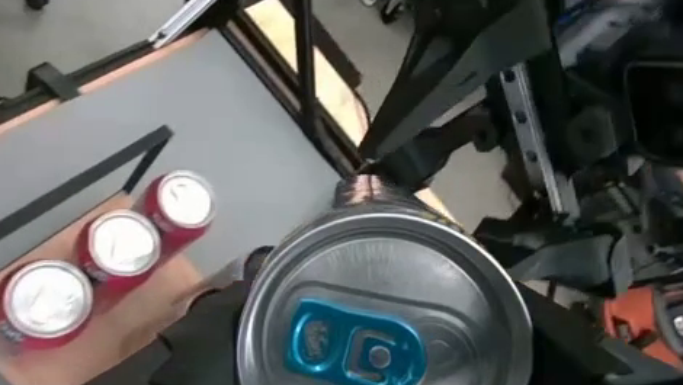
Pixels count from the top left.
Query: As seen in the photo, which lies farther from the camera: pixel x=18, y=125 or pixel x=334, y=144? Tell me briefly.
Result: In this photo, of pixel x=18, y=125 and pixel x=334, y=144, the more distant one is pixel x=334, y=144.
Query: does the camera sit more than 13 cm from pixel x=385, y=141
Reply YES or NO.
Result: YES
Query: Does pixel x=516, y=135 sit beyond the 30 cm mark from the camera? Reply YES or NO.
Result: NO
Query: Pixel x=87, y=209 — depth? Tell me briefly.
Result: The estimated depth of pixel x=87, y=209 from the camera is 49 cm.
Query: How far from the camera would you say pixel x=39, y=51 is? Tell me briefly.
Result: The camera is separated from pixel x=39, y=51 by 132 cm.
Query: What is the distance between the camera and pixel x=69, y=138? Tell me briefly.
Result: Pixel x=69, y=138 sits 51 cm from the camera.
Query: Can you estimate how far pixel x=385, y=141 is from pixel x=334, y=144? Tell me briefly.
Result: The 3D distance between pixel x=334, y=144 and pixel x=385, y=141 comes to 60 cm.
